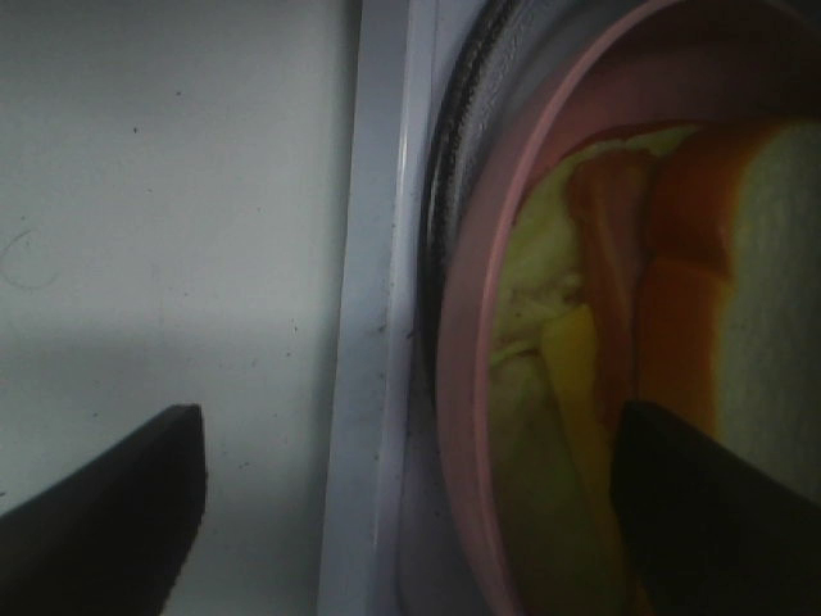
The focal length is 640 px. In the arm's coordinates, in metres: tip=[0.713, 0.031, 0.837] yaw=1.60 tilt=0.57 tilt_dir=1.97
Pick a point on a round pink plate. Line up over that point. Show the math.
Round pink plate: at (462, 424)
Where the gripper would land: (252, 341)
Error right in the image ≈ 0.017 m
Error up in the image ≈ 0.000 m
Image right, in the arm's axes = (cos(yaw), sin(yaw)) = (cos(1.60), sin(1.60)) = (-0.029, 1.000)
Image up, in the arm's axes = (-sin(yaw), cos(yaw)) = (-1.000, -0.029)
Move = error right * image right + error up * image up = 0.017 * (-0.029, 1.000) + 0.000 * (-1.000, -0.029) = (0.000, 0.017) m
Goal = tip + move = (0.713, 0.031) + (0.000, 0.017) = (0.713, 0.048) m
Distance to move = sqrt(0.000^2 + 0.017^2) = 0.017 m
Already lined up (within 0.02 m)? 0.017 < 0.02, so yes
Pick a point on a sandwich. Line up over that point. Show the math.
Sandwich: at (604, 384)
Where the gripper would land: (252, 341)
Error right in the image ≈ 0.063 m
Error up in the image ≈ 0.000 m
Image right, in the arm's axes = (cos(yaw), sin(yaw)) = (cos(1.60), sin(1.60)) = (-0.029, 1.000)
Image up, in the arm's axes = (-sin(yaw), cos(yaw)) = (-1.000, -0.029)
Move = error right * image right + error up * image up = 0.063 * (-0.029, 1.000) + 0.000 * (-1.000, -0.029) = (-0.002, 0.063) m
Goal = tip + move = (0.713, 0.031) + (-0.002, 0.063) = (0.711, 0.094) m
Distance to move = sqrt((-0.002)^2 + 0.063^2) = 0.063 m
Already lined up (within 0.02 m)? 0.063 >= 0.02, so no
